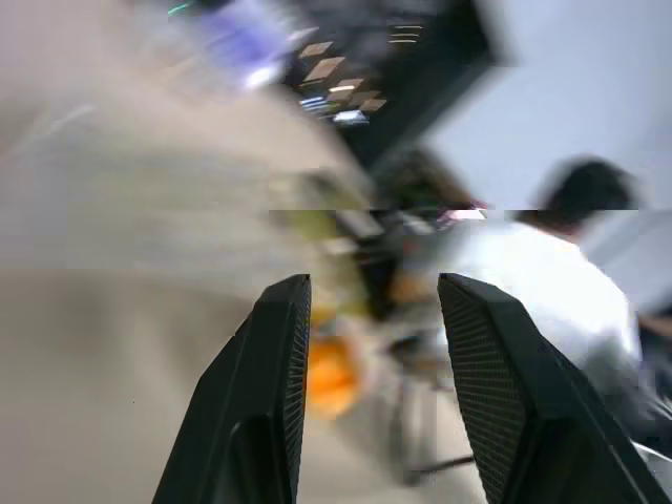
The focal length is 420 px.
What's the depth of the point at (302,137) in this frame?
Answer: Close to 780 mm.
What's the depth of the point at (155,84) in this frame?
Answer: Close to 425 mm.
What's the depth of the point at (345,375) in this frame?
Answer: Close to 274 mm.
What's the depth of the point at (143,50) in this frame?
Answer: Close to 455 mm.
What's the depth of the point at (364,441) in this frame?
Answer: Close to 286 mm.
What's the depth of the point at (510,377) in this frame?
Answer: Close to 64 mm.
